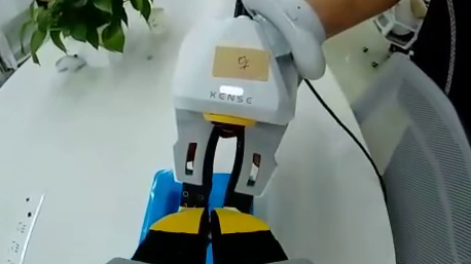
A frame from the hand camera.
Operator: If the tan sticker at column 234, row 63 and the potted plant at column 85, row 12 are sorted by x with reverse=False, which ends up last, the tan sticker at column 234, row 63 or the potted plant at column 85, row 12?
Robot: The tan sticker.
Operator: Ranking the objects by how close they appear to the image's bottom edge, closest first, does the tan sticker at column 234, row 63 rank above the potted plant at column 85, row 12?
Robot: Yes.
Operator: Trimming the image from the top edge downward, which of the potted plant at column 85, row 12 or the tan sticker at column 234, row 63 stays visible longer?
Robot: The tan sticker.
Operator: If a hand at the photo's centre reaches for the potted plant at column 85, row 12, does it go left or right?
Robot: Left.
